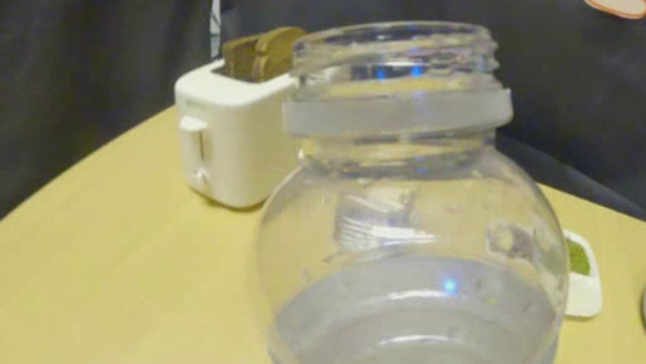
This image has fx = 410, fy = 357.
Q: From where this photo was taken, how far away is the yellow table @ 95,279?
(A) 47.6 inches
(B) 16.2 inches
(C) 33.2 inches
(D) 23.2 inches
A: B
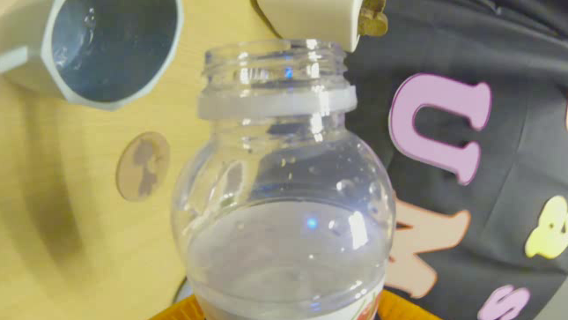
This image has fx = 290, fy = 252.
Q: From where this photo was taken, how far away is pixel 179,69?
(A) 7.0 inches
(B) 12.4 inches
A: B
